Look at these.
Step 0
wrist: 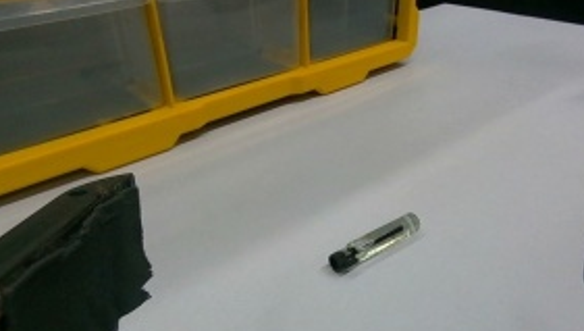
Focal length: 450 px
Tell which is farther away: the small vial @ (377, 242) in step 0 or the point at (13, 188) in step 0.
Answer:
point at (13, 188) in step 0
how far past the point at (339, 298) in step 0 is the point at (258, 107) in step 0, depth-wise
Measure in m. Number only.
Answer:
0.18
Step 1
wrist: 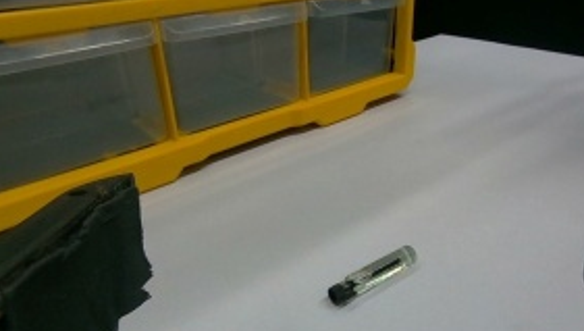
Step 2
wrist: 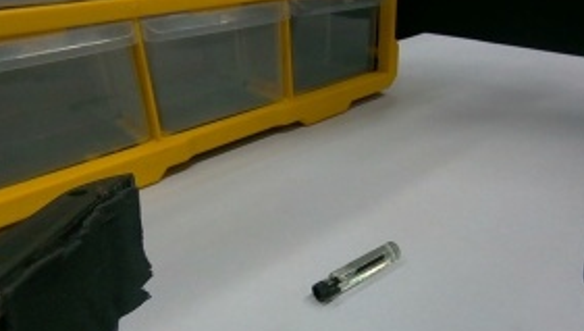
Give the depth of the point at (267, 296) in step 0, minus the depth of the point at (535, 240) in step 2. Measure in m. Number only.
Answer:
-0.05
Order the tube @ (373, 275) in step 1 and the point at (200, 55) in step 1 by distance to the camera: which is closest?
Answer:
tube @ (373, 275) in step 1
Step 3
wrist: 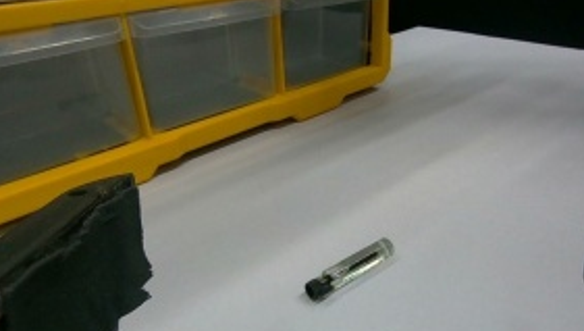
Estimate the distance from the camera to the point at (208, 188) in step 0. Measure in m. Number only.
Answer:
0.27
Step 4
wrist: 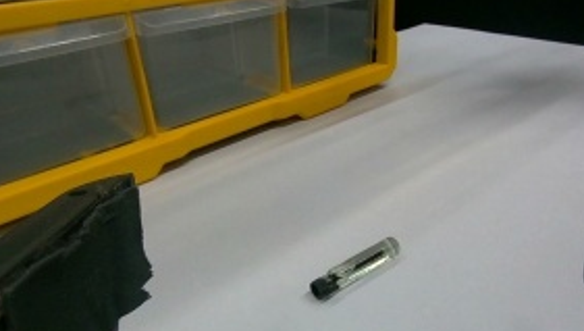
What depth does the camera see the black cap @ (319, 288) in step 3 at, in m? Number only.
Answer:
0.20
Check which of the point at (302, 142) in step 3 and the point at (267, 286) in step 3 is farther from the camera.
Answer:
point at (302, 142) in step 3
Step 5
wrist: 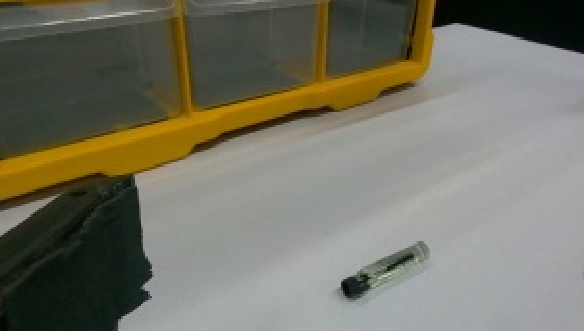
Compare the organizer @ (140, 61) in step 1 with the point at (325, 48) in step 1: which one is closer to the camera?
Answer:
organizer @ (140, 61) in step 1
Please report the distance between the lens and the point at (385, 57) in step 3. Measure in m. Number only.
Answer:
0.45
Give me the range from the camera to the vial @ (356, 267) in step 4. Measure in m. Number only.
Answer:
0.21
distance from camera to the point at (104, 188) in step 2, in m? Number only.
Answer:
0.09
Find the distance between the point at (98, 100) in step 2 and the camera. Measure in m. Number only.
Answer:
0.29
